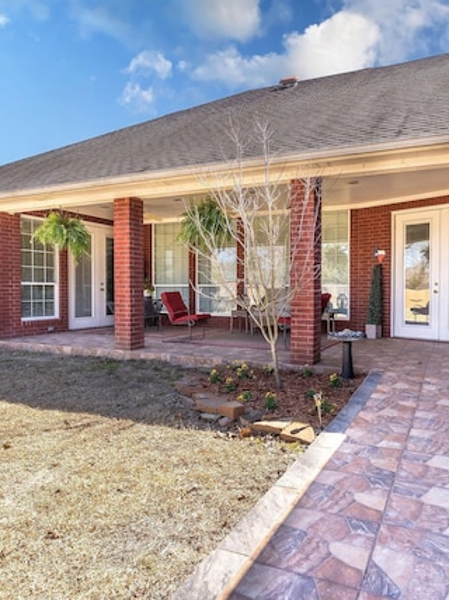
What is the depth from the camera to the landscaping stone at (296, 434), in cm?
353.6
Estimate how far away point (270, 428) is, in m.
3.688
